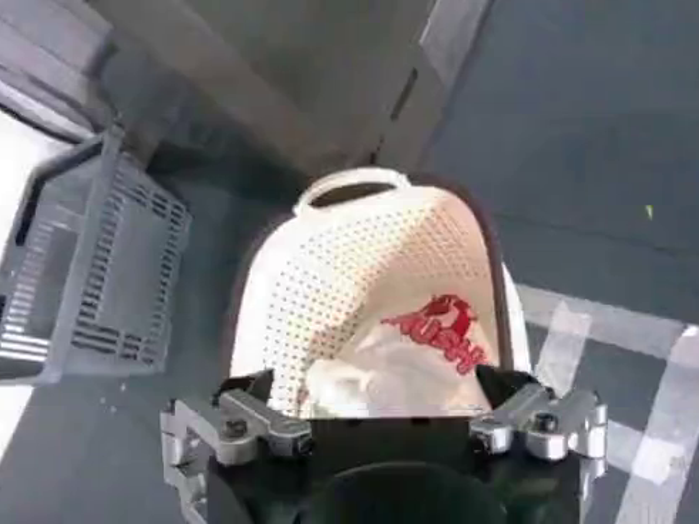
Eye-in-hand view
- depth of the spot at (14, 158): 80.0 centimetres
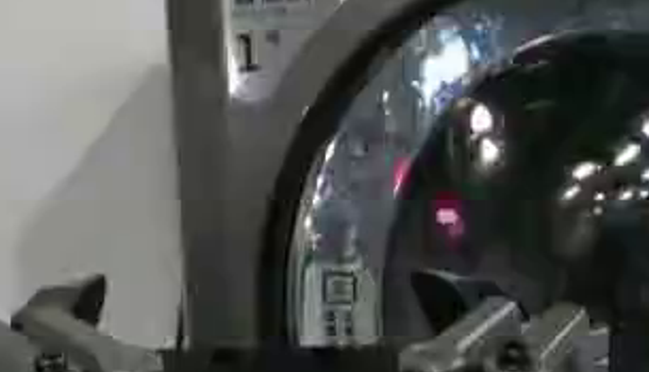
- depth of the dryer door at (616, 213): 69.5 centimetres
